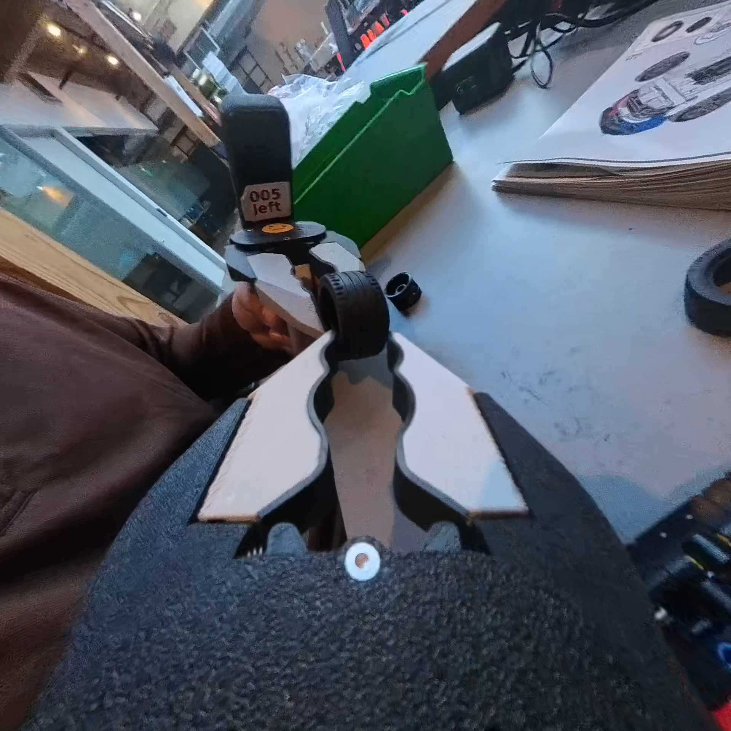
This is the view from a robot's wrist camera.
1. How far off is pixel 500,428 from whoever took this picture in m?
Approximately 0.084m.
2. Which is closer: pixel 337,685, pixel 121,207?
Pixel 337,685.
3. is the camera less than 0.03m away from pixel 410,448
No.
